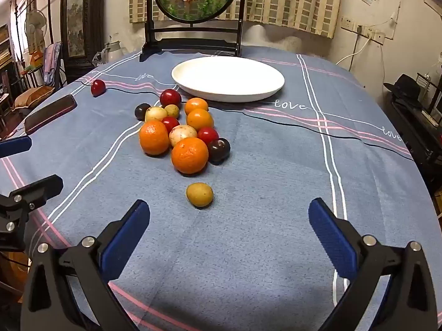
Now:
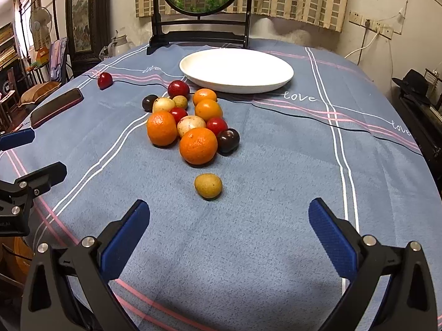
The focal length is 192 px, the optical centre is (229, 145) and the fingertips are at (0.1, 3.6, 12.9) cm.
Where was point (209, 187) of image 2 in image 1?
[200, 196]
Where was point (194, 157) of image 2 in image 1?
[186, 167]
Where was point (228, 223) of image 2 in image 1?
[219, 230]
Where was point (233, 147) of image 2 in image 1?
[224, 156]
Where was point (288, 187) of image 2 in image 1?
[278, 194]
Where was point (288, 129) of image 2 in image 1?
[278, 137]
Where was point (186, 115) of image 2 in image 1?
[178, 124]
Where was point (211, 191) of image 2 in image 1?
[202, 200]
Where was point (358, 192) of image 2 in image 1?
[347, 198]
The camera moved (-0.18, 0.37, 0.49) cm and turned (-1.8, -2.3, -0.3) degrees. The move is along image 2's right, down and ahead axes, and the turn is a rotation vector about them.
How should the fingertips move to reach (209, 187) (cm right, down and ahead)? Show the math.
Same point in image 1: (200, 196)
Lens distortion: small
With the camera's turn undone = (200, 196) rotated by (1.8, 2.3, 0.3) degrees = (208, 189)
Disparity in y = 189 - 187 = 2 px, too small to triangulate
Depth ≈ 18.2 cm
Right of the camera = (x - centre x) × depth / focal length = (209 - 229) × 18.2 / 192 = -1.9 cm
Down from the camera = (y - centre y) × depth / focal length = (187 - 145) × 18.2 / 192 = 4.0 cm
From the fingertips = (right, down, depth) - fingertips = (-1.9, 4.0, 18.2) - (0.1, 3.6, 12.9) = (-2.0, 0.4, 5.3) cm
Between the fingers? no
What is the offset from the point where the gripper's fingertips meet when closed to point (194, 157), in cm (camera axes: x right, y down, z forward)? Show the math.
Same point in image 1: (186, 167)
Lens distortion: small
With the camera's turn undone = (186, 167) rotated by (1.8, 2.3, 0.3) degrees = (194, 161)
Disparity in y = 161 - 157 = 4 px, too small to triangulate
Depth ≈ 20.7 cm
Right of the camera = (x - centre x) × depth / focal length = (194 - 229) × 20.7 / 192 = -3.8 cm
Down from the camera = (y - centre y) × depth / focal length = (157 - 145) × 20.7 / 192 = 1.3 cm
From the fingertips = (right, down, depth) - fingertips = (-3.8, 1.3, 20.7) - (0.1, 3.6, 12.9) = (-3.9, -2.3, 7.8) cm
Between the fingers? no
